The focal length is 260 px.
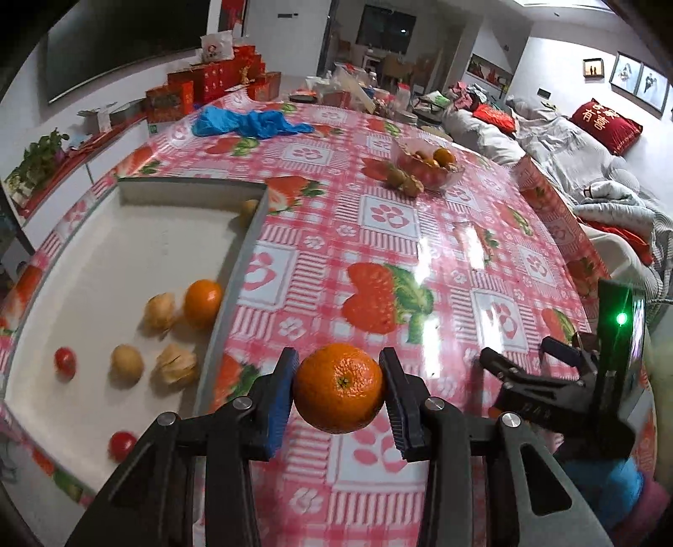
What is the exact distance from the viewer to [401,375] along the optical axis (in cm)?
9.6

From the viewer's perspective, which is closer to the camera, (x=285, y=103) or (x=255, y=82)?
(x=285, y=103)

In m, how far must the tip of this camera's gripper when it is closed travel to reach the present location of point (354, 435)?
0.07

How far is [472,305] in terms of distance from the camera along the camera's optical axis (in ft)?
0.79

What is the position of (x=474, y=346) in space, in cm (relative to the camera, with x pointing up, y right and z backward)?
(-5.4, 12.5, -21.2)

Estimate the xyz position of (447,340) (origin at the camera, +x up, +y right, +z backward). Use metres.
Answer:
(-0.046, 0.096, -0.212)

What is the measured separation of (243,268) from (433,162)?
1.094 feet

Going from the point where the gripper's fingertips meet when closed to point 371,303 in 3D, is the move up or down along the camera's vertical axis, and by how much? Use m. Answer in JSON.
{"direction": "up", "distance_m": 0.022}

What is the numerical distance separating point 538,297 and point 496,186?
1.041ft

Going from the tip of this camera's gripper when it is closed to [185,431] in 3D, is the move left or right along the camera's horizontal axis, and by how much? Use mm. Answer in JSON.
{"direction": "left", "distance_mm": 48}

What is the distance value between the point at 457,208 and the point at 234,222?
1.026 feet

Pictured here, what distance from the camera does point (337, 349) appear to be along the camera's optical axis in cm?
10.3

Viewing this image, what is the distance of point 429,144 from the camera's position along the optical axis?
39.1 cm

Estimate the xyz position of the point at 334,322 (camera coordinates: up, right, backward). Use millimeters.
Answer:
(-27, -3, -204)

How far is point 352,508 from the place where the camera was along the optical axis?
12.2 cm

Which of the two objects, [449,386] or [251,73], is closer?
[449,386]

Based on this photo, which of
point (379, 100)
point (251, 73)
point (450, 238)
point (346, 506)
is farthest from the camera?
point (251, 73)

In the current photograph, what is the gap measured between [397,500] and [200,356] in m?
0.17

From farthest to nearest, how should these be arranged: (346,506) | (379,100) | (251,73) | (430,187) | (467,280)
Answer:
1. (251,73)
2. (379,100)
3. (430,187)
4. (467,280)
5. (346,506)

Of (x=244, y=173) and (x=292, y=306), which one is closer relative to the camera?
(x=292, y=306)

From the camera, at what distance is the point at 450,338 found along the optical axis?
0.21 metres

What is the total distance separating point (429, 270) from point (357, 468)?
0.20 meters

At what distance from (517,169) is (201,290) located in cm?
78.2

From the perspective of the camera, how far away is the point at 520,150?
1303 millimetres

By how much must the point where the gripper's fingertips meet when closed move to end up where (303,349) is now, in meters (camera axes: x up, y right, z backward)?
(-0.010, -0.026, -0.055)

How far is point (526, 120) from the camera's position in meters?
1.57

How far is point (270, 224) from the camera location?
25.8 centimetres
